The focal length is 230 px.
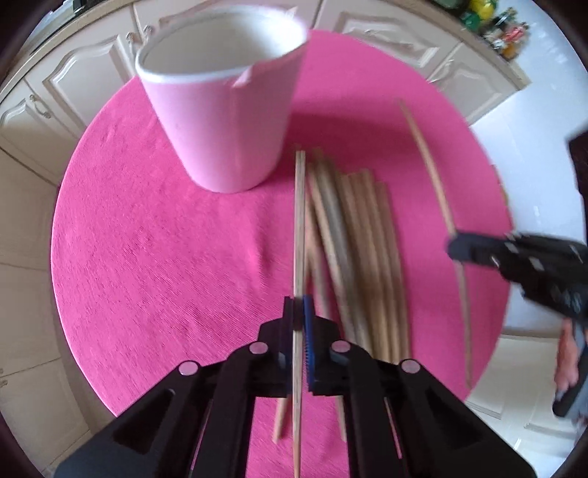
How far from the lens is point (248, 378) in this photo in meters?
0.06

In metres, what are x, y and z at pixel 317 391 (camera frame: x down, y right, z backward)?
(0.050, 0.008, -0.066)

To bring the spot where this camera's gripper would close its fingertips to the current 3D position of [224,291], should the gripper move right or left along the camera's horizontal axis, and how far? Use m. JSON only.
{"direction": "left", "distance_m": 0.050}

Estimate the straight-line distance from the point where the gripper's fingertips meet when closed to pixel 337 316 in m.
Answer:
0.05

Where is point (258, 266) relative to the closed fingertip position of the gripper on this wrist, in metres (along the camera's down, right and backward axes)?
(-0.021, -0.026, -0.028)

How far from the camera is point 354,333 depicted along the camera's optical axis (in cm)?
15.9

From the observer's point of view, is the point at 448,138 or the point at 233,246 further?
the point at 448,138

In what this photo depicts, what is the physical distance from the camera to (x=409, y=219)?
0.615ft

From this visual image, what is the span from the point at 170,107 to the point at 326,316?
157 millimetres

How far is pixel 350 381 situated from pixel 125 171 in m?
0.22

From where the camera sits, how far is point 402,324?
168 millimetres

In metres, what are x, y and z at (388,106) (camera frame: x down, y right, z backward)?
(-0.162, 0.107, -0.209)

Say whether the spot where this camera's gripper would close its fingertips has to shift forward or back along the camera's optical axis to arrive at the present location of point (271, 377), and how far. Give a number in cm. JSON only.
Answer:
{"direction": "back", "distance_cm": 6.2}

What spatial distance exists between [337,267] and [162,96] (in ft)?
0.49

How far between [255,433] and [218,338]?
0.09m

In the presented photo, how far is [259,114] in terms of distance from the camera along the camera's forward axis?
0.295 ft

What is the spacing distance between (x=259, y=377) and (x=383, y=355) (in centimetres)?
13.2

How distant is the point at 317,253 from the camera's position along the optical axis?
0.16 metres

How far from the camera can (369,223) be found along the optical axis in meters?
0.18

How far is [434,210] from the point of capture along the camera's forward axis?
7.70 inches

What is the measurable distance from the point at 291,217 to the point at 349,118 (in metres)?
0.12

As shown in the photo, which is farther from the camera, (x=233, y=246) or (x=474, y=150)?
(x=474, y=150)

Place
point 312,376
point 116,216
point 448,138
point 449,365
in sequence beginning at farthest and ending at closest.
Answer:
point 448,138 → point 449,365 → point 116,216 → point 312,376

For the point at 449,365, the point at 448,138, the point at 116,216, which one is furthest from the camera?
the point at 448,138

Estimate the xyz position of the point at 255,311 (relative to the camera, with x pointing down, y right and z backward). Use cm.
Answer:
(4.5, -2.8, -15.3)

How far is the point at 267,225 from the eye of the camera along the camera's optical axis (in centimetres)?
16.4

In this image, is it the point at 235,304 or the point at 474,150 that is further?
the point at 474,150
